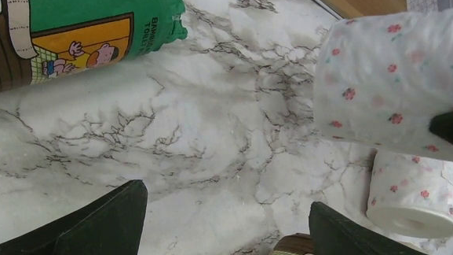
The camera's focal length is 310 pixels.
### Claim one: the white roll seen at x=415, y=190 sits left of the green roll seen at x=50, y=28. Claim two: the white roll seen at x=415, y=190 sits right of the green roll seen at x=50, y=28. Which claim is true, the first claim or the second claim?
the second claim

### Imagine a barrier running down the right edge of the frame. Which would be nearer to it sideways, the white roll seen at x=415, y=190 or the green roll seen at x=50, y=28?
the white roll

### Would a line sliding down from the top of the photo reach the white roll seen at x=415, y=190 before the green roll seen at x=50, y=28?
no

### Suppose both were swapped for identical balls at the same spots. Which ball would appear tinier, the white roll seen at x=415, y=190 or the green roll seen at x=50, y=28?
the white roll

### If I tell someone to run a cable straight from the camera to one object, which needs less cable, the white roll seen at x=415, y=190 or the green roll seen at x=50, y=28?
the green roll

